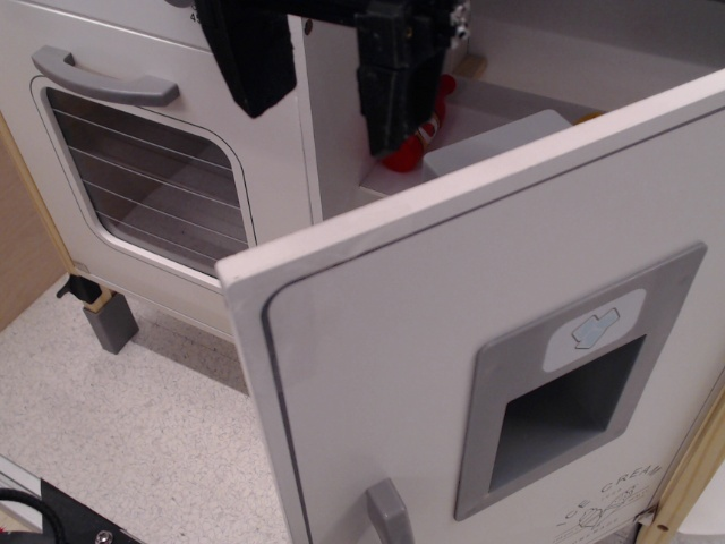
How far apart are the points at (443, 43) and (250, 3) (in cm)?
7.2
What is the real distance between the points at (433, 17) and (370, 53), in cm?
1.9
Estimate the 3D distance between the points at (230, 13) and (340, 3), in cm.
4.3
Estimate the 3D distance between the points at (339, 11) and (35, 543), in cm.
22.2
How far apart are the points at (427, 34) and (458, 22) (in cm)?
0.9
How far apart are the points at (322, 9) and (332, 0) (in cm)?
0.6
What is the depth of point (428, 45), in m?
0.186
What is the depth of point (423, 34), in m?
0.185
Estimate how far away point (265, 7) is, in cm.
21.6
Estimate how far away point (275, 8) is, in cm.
21.4
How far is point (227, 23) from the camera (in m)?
0.219
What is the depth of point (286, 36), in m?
0.243
